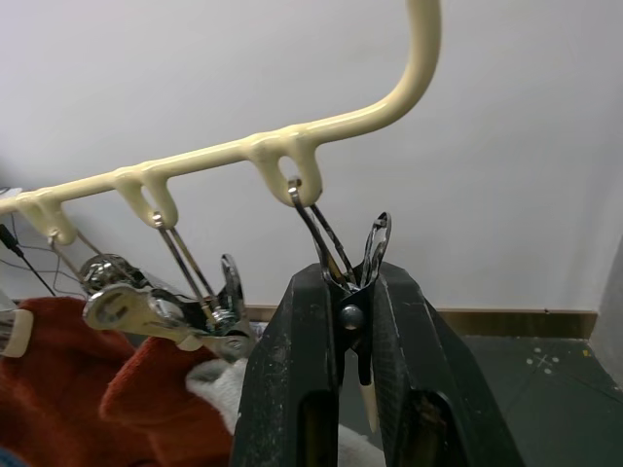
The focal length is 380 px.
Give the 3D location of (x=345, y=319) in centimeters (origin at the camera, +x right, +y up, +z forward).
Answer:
(0.7, -2.0, 8.6)

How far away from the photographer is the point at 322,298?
79mm

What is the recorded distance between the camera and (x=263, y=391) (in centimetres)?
6.3

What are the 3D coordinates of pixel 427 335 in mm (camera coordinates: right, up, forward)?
(21, -19, 68)

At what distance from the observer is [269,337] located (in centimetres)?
7.2

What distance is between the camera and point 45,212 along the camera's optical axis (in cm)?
14.3

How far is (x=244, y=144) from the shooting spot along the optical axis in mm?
107

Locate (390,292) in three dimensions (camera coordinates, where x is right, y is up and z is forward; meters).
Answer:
(0.016, -0.013, 0.078)

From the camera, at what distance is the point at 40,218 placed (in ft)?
0.474

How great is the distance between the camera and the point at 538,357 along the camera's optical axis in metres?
0.952

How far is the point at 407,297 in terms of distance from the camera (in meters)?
0.076

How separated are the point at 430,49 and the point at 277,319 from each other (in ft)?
0.221

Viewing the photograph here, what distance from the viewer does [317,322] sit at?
7.2 centimetres
